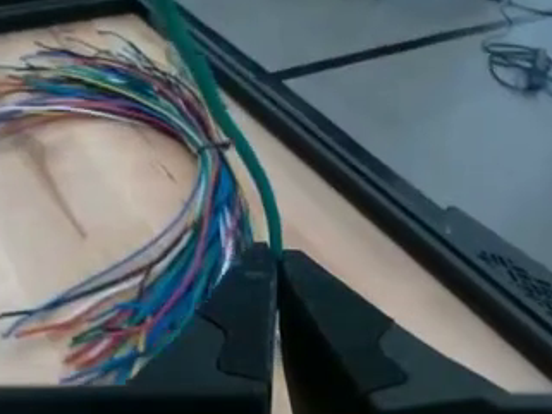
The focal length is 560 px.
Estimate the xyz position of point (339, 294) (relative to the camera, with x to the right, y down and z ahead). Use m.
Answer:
(0.009, 0.013, 0.085)

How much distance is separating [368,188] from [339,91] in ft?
5.62

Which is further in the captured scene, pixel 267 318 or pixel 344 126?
pixel 344 126

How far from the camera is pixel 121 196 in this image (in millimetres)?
378

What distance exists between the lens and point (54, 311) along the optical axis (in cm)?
30.1

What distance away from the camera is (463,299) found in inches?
14.21

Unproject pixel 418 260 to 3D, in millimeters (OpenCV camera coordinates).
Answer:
(93, 35, 380)

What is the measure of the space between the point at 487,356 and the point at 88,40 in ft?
1.45

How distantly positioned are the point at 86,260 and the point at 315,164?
0.624ft

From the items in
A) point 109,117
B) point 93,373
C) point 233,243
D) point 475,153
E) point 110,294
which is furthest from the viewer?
point 475,153

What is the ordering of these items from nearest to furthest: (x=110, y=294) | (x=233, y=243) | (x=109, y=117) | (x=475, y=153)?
1. (x=110, y=294)
2. (x=233, y=243)
3. (x=109, y=117)
4. (x=475, y=153)

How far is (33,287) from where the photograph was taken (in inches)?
12.26

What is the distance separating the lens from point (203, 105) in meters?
0.45

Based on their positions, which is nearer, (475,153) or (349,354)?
(349,354)

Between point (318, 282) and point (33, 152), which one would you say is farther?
point (33, 152)

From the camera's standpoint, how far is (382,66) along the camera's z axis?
226.5cm

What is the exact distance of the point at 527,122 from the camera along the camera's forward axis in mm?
2105

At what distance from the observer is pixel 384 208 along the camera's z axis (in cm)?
39.1

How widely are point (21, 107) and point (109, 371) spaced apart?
241mm

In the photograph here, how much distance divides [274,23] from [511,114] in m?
1.04

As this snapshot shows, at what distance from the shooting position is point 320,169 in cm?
43.2

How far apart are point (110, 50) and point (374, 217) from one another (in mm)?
301

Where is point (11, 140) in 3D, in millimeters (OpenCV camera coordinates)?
(-201, -51, 403)
